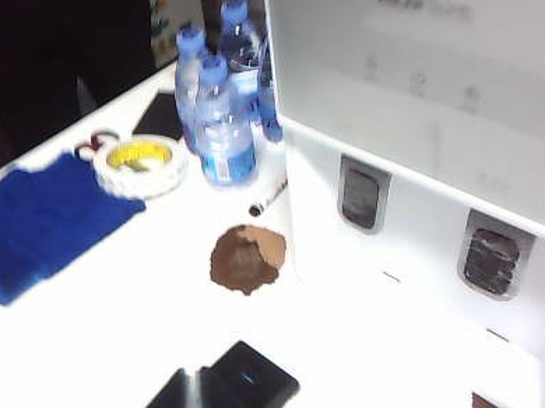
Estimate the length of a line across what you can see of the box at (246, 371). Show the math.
Actual size: about 6.7 cm
Edges: (227, 352), (282, 407)
Size in pixels = sqrt((282 - 227)^2 + (407 - 352)^2) = 78 px
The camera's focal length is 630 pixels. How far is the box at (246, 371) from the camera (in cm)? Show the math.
Depth = focal length * actual size / size in pixels = 630 * 6.7 / 78 = 54.1 cm
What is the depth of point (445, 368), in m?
0.538
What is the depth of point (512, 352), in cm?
52.2
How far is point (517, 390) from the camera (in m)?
0.500
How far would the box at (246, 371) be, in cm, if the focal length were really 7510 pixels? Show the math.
Depth = focal length * actual size / size in pixels = 7510 * 6.7 / 78 = 645.1 cm
